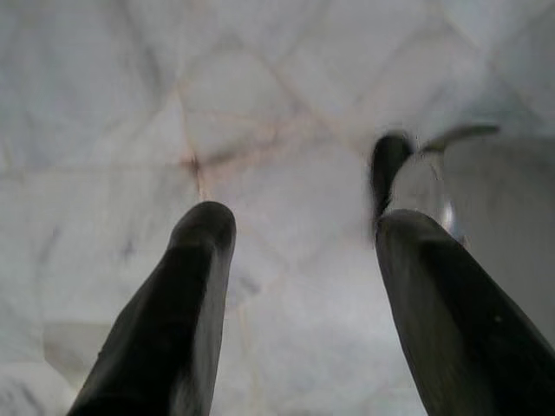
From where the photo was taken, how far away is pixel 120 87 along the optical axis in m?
0.63

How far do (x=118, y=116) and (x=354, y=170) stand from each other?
441 millimetres

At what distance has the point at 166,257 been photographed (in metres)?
0.07

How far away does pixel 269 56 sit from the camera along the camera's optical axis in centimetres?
59.4

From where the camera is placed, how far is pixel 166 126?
2.070ft

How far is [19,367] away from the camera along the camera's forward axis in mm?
770

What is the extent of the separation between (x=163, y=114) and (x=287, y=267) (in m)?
0.35

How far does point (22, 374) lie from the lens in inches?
30.36

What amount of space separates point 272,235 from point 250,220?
0.160 feet

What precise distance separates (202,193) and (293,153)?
0.18 metres

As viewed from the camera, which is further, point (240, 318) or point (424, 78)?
point (240, 318)

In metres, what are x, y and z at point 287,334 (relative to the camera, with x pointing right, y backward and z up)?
(0.010, -0.652, -0.231)

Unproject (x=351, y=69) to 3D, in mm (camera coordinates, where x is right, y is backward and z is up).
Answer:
(116, -581, 234)

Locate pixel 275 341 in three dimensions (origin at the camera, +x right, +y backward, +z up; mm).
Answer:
(-12, -657, -246)

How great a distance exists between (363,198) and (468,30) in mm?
316

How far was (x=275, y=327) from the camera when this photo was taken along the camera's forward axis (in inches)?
25.71

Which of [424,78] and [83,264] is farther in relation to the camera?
[83,264]

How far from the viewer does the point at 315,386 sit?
660 millimetres

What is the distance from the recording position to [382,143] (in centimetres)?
58.8

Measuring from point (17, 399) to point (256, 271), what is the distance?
25.20 inches
